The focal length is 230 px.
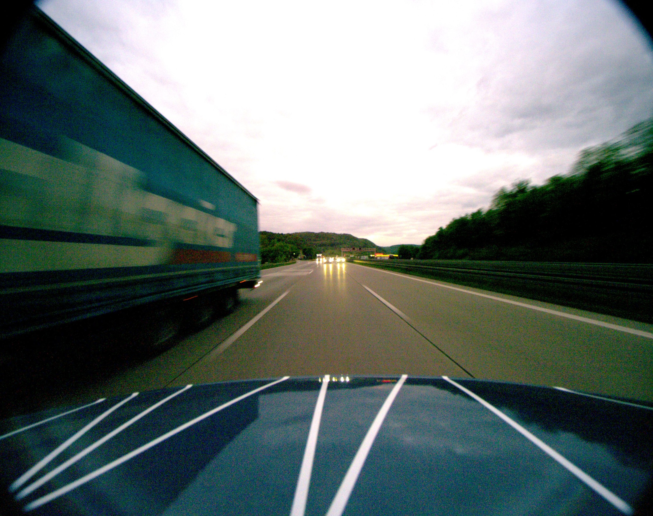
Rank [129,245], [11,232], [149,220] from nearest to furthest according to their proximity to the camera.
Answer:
[11,232] → [129,245] → [149,220]

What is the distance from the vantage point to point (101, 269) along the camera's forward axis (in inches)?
111

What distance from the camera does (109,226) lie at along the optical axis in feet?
9.62

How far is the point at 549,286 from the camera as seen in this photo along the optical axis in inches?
284

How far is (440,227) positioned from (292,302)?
78869mm

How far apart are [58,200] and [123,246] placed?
2.75ft

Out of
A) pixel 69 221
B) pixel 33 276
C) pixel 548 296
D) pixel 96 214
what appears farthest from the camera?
pixel 548 296

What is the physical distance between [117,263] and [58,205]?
2.95 ft

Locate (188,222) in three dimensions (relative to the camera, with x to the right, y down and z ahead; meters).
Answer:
(-2.83, -0.78, 4.66)

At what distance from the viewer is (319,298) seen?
30.5 feet

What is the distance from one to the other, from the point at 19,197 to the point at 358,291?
32.0ft

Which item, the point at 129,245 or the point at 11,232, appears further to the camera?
the point at 129,245

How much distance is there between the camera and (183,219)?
14.7 feet

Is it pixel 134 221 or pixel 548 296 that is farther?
pixel 548 296

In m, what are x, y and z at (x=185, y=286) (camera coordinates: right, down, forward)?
(-2.76, 0.51, 4.45)

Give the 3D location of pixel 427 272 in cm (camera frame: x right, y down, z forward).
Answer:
(743, 91, 1703)

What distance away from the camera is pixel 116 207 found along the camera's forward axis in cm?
304

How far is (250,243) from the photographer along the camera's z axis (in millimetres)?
8386

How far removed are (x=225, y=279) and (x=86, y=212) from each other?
3.63 meters

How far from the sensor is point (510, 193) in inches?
1934

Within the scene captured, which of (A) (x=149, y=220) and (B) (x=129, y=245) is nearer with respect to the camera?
(B) (x=129, y=245)

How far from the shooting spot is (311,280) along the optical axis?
16.6 metres

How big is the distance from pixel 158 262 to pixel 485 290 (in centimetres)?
1147
